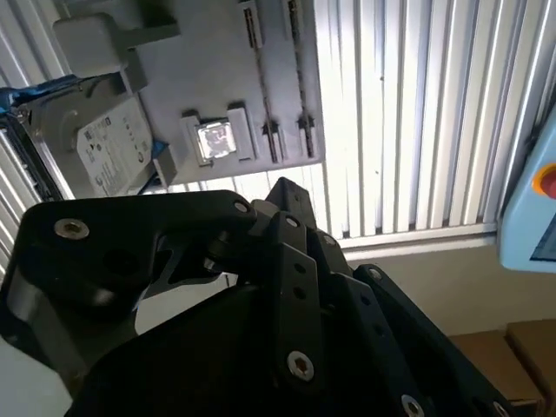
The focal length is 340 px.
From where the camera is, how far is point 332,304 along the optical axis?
0.310ft

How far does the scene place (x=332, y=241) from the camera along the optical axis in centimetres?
12.7

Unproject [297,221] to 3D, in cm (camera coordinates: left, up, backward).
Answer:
(-0.7, -0.5, -12.2)

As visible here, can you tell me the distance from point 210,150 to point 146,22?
12.5 centimetres

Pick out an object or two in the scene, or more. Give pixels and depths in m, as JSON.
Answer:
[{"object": "gray holder", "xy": [216, 70], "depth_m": 0.316}, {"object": "hard drive", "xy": [109, 147], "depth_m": 0.269}]

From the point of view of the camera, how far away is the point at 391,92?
0.333 meters

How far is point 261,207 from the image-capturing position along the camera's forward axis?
128 millimetres

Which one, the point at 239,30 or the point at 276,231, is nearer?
the point at 276,231

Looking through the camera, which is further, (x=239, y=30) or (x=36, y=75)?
(x=36, y=75)

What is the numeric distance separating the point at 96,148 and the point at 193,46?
0.128 metres

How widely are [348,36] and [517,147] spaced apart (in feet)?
0.707

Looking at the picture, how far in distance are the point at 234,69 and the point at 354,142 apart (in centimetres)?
14.2

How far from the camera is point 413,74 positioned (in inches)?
12.75

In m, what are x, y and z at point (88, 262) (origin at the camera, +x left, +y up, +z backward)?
(0.037, -0.011, -0.067)

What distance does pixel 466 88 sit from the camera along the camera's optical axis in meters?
0.330

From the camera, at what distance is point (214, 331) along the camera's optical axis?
70 mm

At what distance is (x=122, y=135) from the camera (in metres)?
0.290
